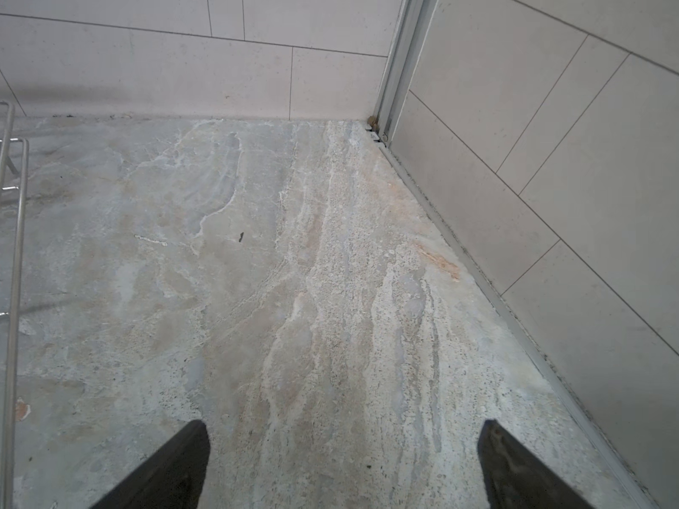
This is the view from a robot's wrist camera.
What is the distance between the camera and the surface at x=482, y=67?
33.6 cm.

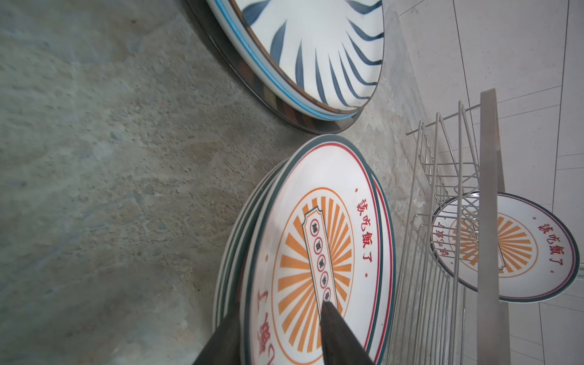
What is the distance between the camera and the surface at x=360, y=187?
19.4 cm.

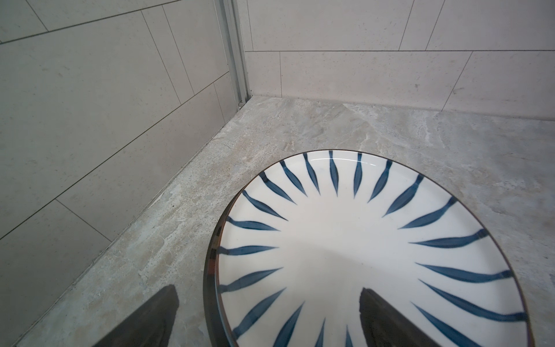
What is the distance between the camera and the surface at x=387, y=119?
31.8 cm.

